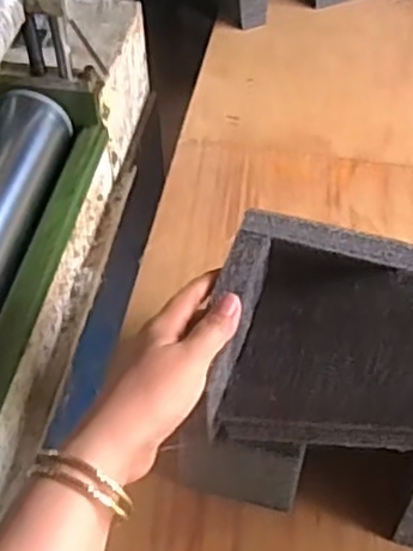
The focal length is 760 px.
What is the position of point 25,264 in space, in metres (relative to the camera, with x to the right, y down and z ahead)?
(-0.151, -0.011, 0.649)

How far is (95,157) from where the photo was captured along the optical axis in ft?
2.41

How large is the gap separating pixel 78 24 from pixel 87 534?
0.57 metres

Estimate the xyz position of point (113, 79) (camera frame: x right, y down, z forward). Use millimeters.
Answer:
(-94, -198, 760)

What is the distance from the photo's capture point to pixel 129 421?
414 mm

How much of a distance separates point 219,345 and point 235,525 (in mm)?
170

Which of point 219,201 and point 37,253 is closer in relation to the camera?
point 37,253

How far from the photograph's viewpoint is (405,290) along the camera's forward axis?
0.49 meters

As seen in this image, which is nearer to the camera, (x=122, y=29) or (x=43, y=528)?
(x=43, y=528)

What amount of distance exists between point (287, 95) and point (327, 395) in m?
0.49

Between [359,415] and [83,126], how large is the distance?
1.443 feet

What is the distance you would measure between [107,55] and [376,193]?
305mm

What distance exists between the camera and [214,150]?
0.80m

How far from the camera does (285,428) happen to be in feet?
1.53

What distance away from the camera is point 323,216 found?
2.421 ft

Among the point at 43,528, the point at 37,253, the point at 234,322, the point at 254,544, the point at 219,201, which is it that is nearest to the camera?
the point at 43,528

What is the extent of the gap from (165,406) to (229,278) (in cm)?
10.8

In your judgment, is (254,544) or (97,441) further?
(254,544)

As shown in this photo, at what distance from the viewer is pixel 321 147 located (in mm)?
803

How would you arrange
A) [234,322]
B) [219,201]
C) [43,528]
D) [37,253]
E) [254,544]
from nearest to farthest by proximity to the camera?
[43,528], [234,322], [254,544], [37,253], [219,201]

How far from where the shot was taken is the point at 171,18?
5.521 ft

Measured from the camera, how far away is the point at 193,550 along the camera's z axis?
1.808ft

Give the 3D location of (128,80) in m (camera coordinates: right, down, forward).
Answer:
(-0.084, -0.211, 0.814)
